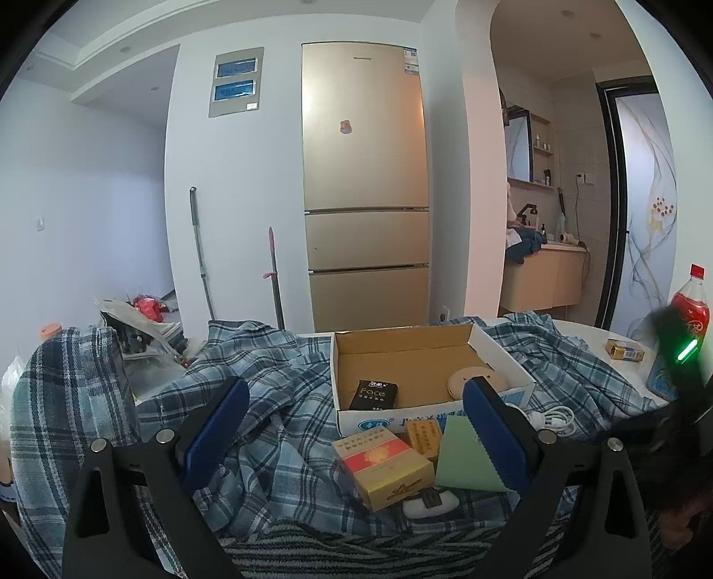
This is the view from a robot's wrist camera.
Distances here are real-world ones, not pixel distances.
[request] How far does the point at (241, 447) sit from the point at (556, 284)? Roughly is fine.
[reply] Roughly 1846 mm
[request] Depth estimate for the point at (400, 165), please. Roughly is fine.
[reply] Roughly 1027 mm
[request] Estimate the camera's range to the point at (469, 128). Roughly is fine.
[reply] Roughly 1068 mm
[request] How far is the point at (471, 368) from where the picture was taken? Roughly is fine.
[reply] Roughly 349 mm
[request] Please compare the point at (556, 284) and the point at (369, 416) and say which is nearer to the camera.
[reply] The point at (369, 416)
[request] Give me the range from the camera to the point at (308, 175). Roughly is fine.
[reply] Roughly 991 mm
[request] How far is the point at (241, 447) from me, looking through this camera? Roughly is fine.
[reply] Roughly 221 mm
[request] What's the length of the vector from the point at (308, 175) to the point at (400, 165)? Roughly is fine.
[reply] Roughly 379 mm
